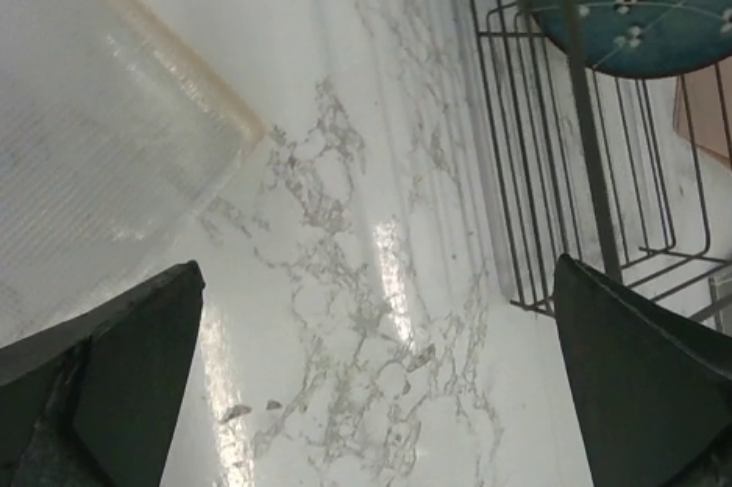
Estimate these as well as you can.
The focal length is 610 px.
Prompt: Test item: indicate whether the rack at <593, 180> is located left or right of the gripper. Reply in plain English.
Response: Right, I think.

Prompt: Depth estimate for the rack at <593, 180>, please. Report lengths in inches. Reply in plain English.
Response: The rack at <593, 180> sits about 12.9 inches away.

